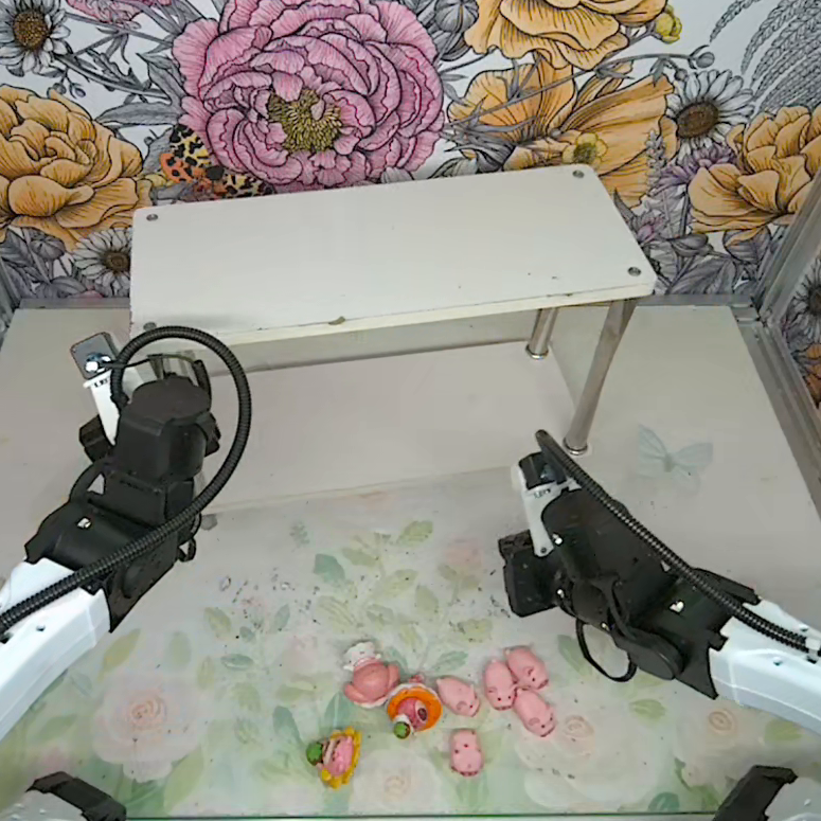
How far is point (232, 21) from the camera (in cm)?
93.7
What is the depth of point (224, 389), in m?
1.044
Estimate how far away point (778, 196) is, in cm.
114.1
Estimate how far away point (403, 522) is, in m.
0.990
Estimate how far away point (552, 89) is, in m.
1.006
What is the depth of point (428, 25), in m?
0.946
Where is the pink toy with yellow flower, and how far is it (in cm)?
(335, 756), 77.3 cm
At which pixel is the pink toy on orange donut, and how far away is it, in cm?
(411, 709), 81.4 cm
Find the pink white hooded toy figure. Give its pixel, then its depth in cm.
(371, 681), 84.0 cm
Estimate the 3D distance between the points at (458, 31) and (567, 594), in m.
0.651
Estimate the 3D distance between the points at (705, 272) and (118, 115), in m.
0.894
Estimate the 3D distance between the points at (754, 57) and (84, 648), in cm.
98.2
